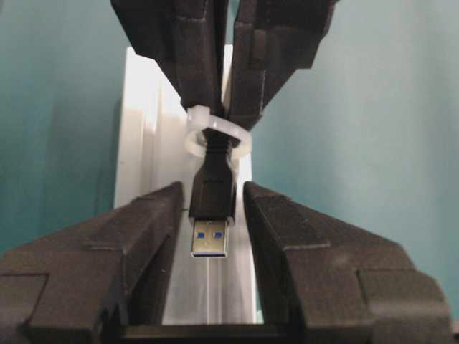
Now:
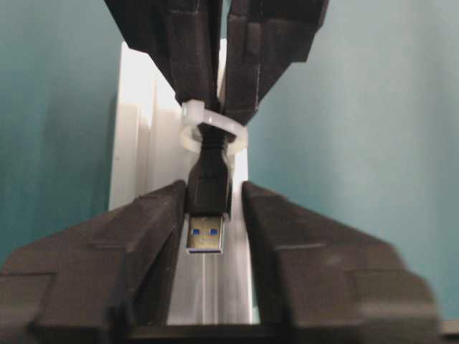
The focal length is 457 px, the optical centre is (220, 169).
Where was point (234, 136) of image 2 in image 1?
[239, 141]
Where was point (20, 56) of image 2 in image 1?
[24, 61]
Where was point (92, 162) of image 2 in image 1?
[97, 167]
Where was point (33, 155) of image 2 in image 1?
[37, 161]
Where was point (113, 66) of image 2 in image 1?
[117, 71]
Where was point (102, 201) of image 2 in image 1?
[106, 205]
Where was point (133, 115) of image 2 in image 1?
[137, 120]
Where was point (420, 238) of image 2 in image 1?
[424, 241]
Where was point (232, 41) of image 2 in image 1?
[238, 47]
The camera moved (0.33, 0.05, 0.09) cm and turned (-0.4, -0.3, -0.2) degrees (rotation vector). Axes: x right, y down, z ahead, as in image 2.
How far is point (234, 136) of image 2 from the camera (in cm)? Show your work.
Match in image 1: (239, 141)
Lens distortion: small
Without the rotation = (239, 141) rotated by (0.4, 0.3, 0.2) degrees = (242, 138)
Disparity in x = 242 - 234 = 8 px, too small to triangulate
Estimated depth ≈ 17.0 cm
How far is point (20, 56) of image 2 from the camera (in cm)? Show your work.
Match in image 1: (24, 61)
Lens distortion: small
Without the rotation = (24, 61) rotated by (0.4, 0.3, 0.2) degrees = (27, 57)
Disparity in x = 27 - 20 = 7 px, too small to triangulate
Estimated depth ≈ 24.1 cm
